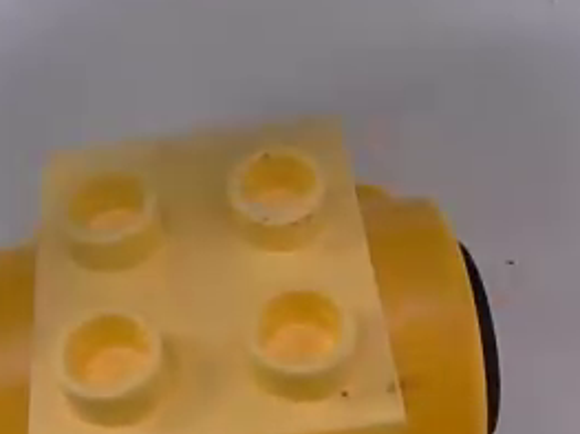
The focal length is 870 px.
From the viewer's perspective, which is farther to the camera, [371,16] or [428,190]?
[371,16]

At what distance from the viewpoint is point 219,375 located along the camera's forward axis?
0.07 metres

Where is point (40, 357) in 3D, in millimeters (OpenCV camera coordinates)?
(-23, 13, 77)

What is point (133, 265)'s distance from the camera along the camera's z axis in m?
0.08

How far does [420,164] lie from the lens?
0.15 meters

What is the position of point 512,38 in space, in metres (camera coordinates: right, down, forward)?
(0.042, -0.034, 0.169)

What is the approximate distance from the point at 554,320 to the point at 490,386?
2.9cm

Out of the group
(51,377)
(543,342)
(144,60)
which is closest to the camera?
(51,377)

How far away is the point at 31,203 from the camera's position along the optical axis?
0.14m

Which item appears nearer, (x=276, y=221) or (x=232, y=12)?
(x=276, y=221)

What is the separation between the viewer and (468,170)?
0.482 ft

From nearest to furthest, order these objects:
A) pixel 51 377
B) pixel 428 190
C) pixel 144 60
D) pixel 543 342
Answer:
1. pixel 51 377
2. pixel 543 342
3. pixel 428 190
4. pixel 144 60

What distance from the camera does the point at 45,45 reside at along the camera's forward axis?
0.566 feet

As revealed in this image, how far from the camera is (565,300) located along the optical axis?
0.423ft

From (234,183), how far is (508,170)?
7.6 cm

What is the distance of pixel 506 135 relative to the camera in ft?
0.50

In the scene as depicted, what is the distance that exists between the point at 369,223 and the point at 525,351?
1.72 inches

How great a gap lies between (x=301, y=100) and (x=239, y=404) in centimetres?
9.4

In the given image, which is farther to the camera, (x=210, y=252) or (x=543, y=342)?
(x=543, y=342)

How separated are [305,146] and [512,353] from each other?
53 mm

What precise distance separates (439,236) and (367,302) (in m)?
0.02

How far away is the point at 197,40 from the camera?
6.77 inches

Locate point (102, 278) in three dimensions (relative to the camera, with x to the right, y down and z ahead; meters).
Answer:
(-0.018, 0.006, 0.080)
